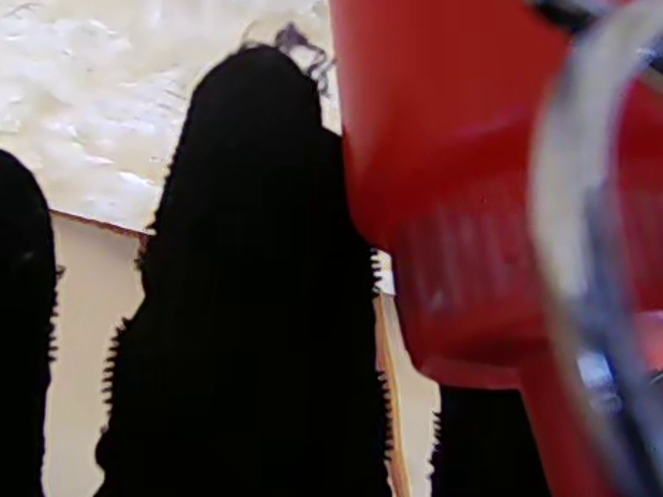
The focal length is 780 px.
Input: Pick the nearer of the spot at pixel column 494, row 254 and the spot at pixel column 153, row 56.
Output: The spot at pixel column 494, row 254.
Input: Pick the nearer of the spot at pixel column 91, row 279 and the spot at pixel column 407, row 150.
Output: The spot at pixel column 407, row 150.
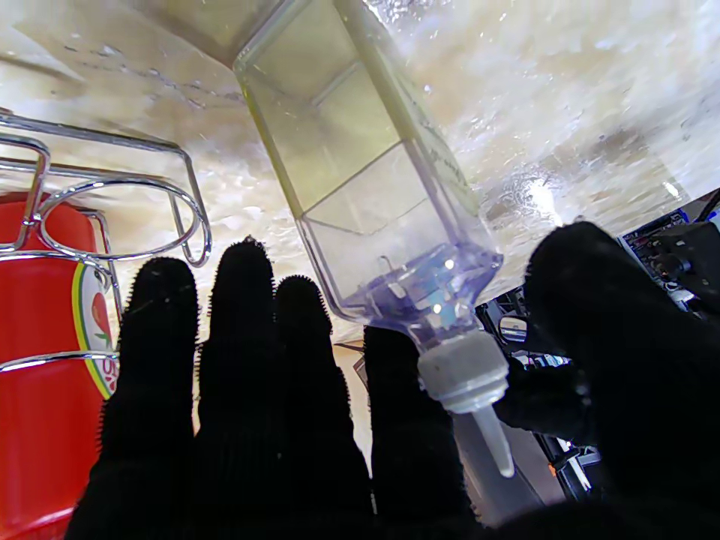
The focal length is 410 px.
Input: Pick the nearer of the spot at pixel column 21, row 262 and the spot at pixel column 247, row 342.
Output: The spot at pixel column 247, row 342.
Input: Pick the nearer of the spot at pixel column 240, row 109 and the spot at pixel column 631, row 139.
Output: The spot at pixel column 240, row 109.
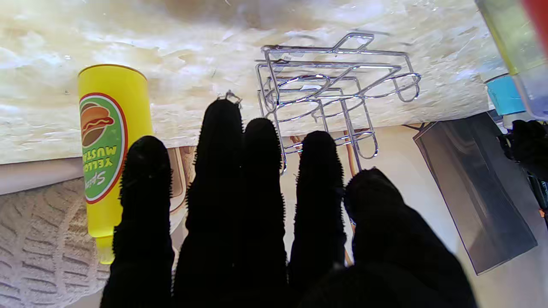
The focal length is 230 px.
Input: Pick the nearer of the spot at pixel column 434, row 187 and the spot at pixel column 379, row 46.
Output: The spot at pixel column 379, row 46.
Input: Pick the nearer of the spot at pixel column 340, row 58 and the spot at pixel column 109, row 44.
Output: The spot at pixel column 109, row 44.
